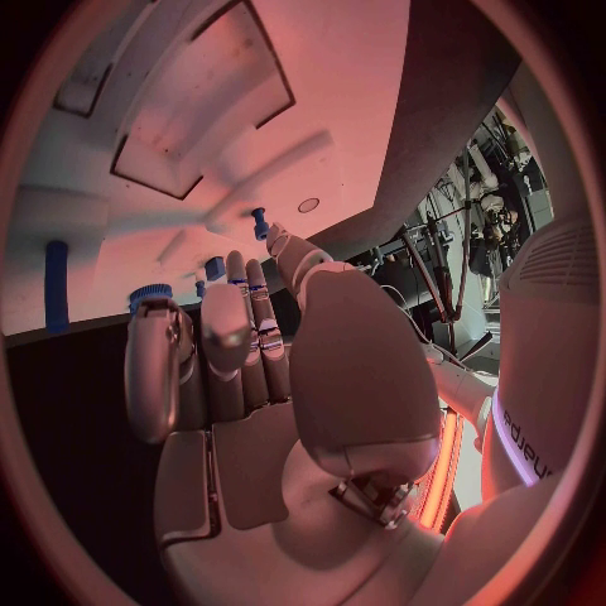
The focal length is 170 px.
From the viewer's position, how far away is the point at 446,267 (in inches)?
20.72

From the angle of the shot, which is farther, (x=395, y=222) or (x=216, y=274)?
(x=395, y=222)

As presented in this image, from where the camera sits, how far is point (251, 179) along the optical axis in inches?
4.03

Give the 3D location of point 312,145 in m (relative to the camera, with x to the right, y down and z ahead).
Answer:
(0.009, -0.080, 0.090)

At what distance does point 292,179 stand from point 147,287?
201 mm

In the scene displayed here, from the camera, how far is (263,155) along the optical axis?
0.089 meters

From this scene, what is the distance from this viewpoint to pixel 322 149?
0.093 meters

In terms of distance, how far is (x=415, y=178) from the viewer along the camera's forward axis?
18.1cm

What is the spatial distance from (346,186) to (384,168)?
0.049 metres

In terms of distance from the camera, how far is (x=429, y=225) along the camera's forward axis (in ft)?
1.763

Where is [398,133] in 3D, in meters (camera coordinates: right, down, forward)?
(0.083, -0.114, 0.100)

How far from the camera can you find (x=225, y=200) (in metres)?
0.110

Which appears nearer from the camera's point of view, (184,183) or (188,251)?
(184,183)

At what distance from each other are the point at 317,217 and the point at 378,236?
13.22 inches

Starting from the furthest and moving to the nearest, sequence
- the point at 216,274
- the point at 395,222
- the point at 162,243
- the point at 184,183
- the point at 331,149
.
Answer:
1. the point at 395,222
2. the point at 216,274
3. the point at 162,243
4. the point at 331,149
5. the point at 184,183

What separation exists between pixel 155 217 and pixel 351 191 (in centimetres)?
18.5

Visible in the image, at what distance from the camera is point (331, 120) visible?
78 millimetres

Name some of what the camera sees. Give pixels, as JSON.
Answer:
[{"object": "board", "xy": [191, 126]}, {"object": "blue peg", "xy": [56, 284]}]
